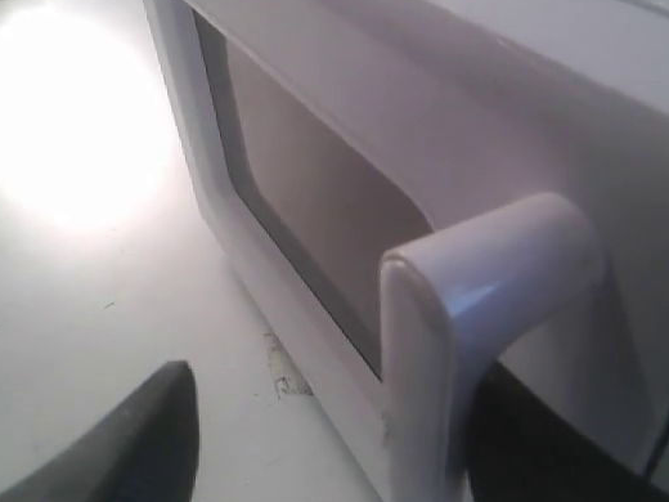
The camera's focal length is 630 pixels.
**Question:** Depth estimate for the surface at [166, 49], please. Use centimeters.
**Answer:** 32.0 centimeters

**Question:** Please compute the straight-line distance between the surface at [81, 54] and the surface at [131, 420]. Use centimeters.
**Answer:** 68.3 centimeters

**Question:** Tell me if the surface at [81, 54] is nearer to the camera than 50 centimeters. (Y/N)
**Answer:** N

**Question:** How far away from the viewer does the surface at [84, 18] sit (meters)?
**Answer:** 0.766 meters

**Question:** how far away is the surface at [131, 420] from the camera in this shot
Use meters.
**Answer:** 0.093 meters

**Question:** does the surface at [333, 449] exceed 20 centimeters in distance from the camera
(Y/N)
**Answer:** Y

